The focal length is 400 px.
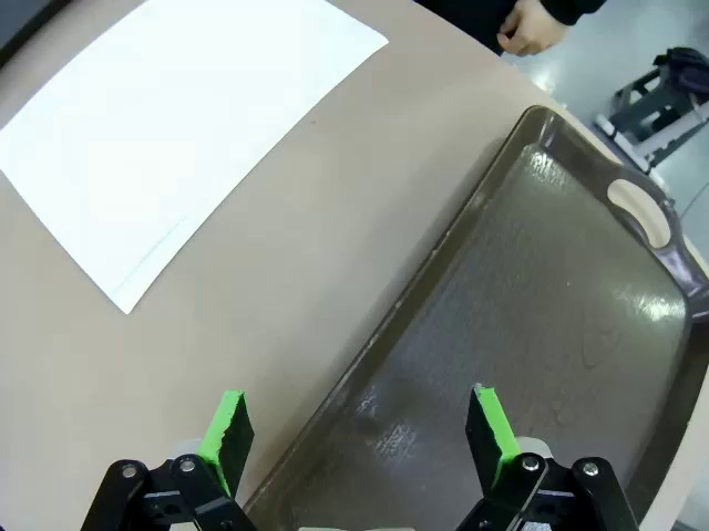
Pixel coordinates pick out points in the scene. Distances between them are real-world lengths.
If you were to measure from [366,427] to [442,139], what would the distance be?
0.700ft

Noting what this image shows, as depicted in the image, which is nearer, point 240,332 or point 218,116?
point 240,332

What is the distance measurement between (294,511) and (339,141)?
9.97 inches

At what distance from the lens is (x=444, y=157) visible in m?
0.286

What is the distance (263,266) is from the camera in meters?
0.251

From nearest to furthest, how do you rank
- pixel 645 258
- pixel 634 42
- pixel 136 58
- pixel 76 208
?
pixel 76 208 → pixel 136 58 → pixel 645 258 → pixel 634 42

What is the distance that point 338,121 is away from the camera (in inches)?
10.97

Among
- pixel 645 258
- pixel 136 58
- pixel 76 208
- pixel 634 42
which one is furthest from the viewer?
pixel 634 42

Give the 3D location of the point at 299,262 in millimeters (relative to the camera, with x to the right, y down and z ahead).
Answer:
(-38, -10, 255)

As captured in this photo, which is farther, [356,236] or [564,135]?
[564,135]

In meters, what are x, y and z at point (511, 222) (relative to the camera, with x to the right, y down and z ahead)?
(0.113, -0.041, 0.283)

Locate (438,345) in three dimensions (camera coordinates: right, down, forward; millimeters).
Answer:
(52, 44, 257)

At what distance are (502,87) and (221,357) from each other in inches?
12.28

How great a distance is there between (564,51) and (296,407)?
2.101 m

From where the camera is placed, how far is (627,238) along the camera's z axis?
0.301m

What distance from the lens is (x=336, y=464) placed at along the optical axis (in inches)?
9.18

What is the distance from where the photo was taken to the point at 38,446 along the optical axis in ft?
0.660

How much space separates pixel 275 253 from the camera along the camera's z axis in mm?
254

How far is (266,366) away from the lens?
0.787 ft

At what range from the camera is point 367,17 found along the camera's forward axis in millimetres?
304

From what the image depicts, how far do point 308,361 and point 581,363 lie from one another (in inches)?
8.04

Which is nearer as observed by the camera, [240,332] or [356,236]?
[240,332]

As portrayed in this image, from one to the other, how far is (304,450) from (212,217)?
15.9 cm
